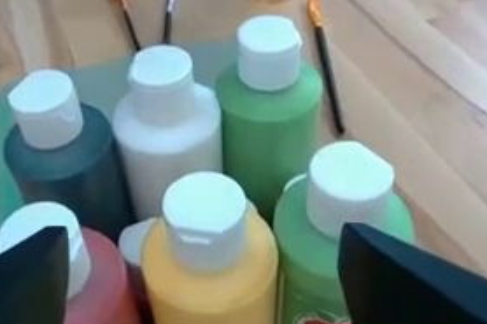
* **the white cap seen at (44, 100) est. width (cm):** 2.7
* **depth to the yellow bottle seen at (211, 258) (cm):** 18.5
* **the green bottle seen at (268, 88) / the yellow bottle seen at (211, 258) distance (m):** 0.096
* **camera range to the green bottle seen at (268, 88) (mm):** 251
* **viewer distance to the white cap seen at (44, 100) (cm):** 23.1
